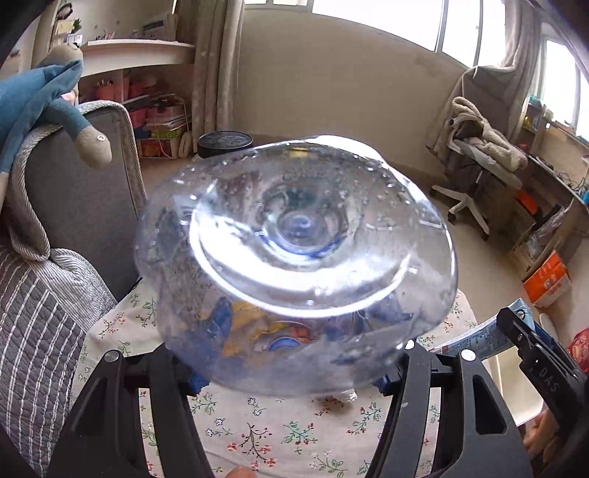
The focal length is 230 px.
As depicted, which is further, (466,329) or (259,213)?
(466,329)

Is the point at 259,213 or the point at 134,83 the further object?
the point at 134,83

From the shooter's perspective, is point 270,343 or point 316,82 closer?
point 270,343

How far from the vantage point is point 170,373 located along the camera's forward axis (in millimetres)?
61

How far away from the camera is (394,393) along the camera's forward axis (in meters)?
0.063

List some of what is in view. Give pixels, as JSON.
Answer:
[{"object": "clear plastic water bottle", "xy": [295, 265]}, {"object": "blue plush toy", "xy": [41, 99]}]

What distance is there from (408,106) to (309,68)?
72.7cm

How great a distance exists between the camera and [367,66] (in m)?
1.071

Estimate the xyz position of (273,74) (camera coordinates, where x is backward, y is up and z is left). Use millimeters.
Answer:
(-1156, 1084, 106)

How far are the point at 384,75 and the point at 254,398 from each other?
1.698 meters

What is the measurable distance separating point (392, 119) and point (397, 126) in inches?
2.60

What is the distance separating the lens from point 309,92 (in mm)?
1248

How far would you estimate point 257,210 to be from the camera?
92 mm

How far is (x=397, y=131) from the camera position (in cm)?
135.4

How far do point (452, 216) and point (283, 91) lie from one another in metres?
1.366

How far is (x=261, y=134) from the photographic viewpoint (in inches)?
58.09

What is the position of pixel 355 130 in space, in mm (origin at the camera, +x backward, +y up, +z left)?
(-1406, 792, -459)

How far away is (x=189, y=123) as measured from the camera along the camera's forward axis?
1192mm
